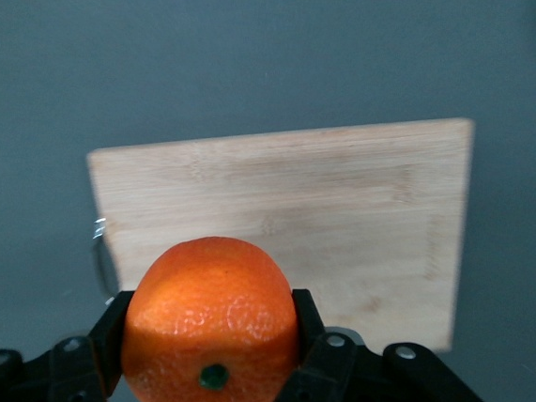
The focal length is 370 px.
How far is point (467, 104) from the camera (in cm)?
31.8
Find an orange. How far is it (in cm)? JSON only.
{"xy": [211, 333], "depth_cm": 11.5}
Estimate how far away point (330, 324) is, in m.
0.37
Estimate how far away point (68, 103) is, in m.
0.31
